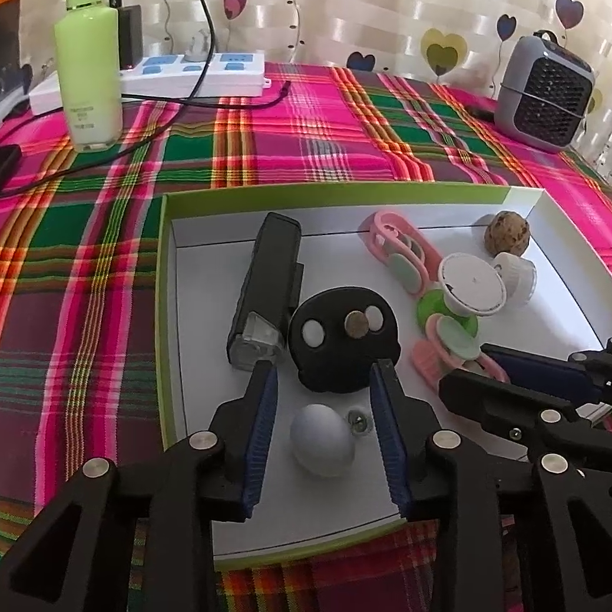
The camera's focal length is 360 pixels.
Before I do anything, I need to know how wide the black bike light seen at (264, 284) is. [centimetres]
I'd say 2.3cm.
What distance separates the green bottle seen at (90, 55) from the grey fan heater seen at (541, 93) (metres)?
Estimated: 0.425m.
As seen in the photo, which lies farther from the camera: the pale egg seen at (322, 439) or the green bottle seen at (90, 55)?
The green bottle, it's more distant.
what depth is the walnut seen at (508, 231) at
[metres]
About 0.195m.
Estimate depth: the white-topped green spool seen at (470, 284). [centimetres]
About 14.7cm.
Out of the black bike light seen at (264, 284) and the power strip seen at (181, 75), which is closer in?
Closer: the black bike light
